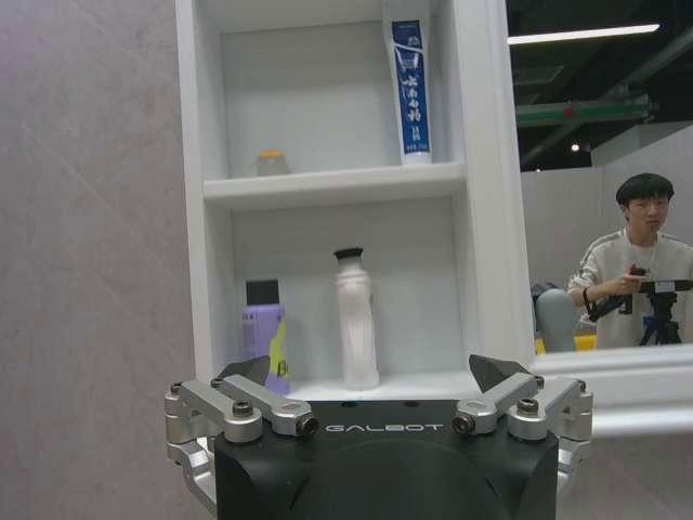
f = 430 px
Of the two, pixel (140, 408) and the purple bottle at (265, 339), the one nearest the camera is the purple bottle at (265, 339).
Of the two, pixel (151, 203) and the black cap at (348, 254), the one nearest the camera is the black cap at (348, 254).
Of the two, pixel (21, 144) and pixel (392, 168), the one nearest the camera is pixel (392, 168).
